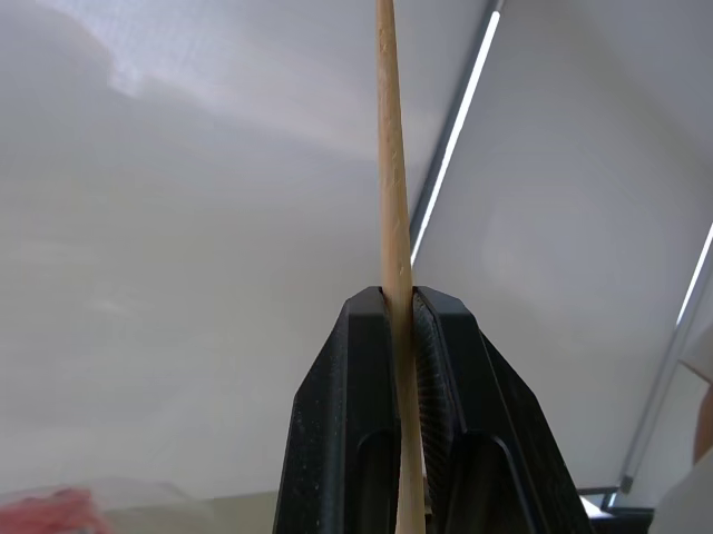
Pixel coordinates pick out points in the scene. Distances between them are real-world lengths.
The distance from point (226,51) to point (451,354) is 66.6 cm.
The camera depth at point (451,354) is 7.0 cm.
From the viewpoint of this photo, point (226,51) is 61.8 cm away.
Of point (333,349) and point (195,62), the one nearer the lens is point (333,349).
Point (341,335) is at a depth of 7.6 cm.
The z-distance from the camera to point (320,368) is 7.1 cm.
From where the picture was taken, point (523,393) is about 6.7 cm away.
